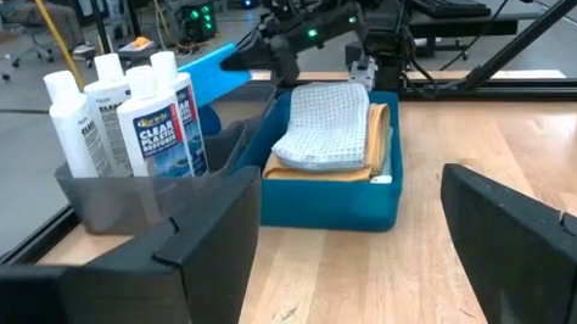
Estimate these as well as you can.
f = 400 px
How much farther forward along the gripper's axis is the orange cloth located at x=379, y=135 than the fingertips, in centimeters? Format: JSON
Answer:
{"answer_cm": 37.6}
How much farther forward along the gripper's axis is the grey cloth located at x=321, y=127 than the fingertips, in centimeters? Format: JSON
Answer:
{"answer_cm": 38.2}
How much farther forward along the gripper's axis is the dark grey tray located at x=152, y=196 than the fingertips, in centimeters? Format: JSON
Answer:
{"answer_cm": 26.2}
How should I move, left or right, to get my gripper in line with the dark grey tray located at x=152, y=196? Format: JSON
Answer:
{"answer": "left"}
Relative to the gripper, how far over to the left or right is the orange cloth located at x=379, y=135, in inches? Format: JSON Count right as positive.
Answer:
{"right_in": 3.0}
